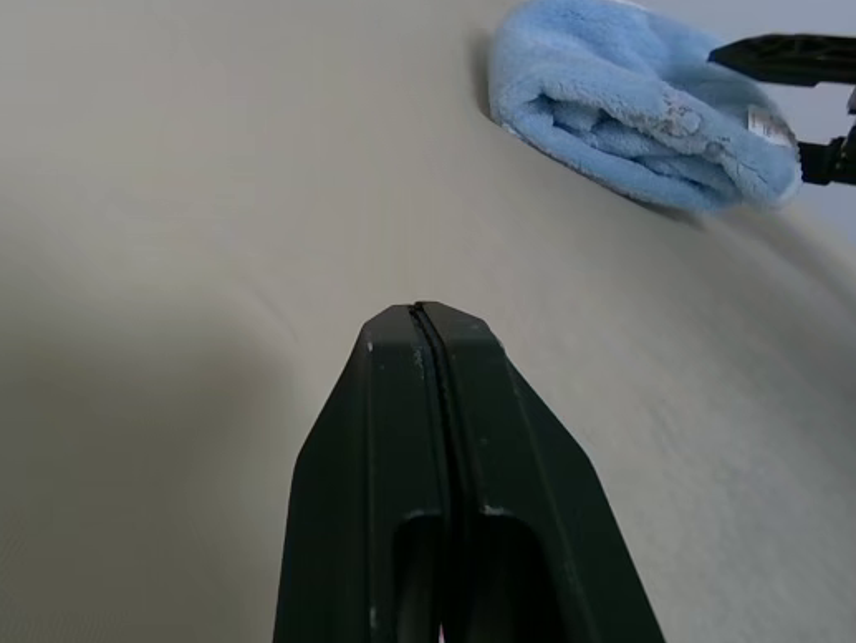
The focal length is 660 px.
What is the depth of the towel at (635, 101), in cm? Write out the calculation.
Actual size ≈ 15.1 cm
Endpoints: (493, 44), (800, 169)
Apparent size = sqrt((800 - 493)^2 + (169 - 44)^2) = 331 px
Depth = focal length * actual size / apparent size = 660 * 15.1 / 331 = 30.1 cm
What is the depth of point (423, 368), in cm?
7.3
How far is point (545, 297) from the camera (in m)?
0.22
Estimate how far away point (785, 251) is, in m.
0.38
